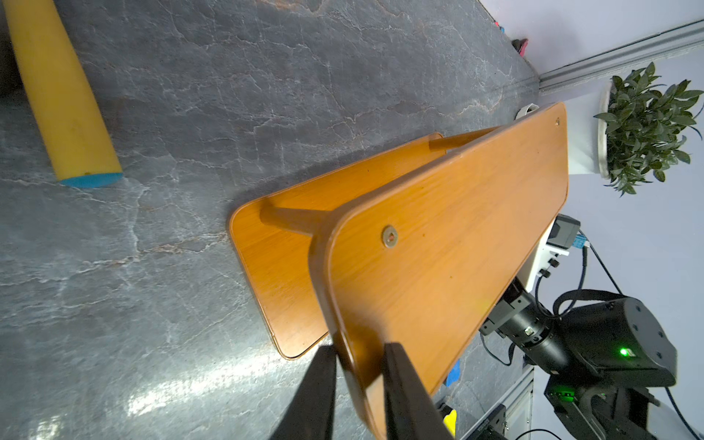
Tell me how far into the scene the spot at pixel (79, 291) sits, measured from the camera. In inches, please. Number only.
5.6

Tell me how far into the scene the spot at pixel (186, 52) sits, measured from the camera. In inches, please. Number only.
6.6

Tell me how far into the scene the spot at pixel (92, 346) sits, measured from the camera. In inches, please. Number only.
5.8

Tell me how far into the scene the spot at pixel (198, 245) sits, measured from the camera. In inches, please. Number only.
7.0

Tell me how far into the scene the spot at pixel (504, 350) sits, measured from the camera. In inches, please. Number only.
21.2

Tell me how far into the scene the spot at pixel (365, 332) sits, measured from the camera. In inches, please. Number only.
3.5

